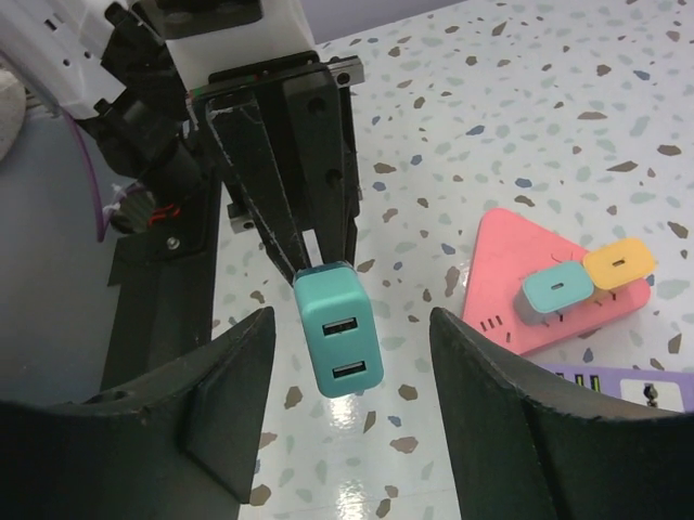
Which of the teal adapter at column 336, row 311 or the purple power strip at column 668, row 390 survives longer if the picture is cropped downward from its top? The purple power strip
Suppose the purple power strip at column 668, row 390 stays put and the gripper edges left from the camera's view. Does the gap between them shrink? No
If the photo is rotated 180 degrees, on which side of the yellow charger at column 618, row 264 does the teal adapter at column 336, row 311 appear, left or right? Right
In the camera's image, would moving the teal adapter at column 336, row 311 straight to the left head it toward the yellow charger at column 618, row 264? No
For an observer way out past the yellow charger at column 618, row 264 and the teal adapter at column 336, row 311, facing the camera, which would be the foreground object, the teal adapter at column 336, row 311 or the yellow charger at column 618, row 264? The yellow charger
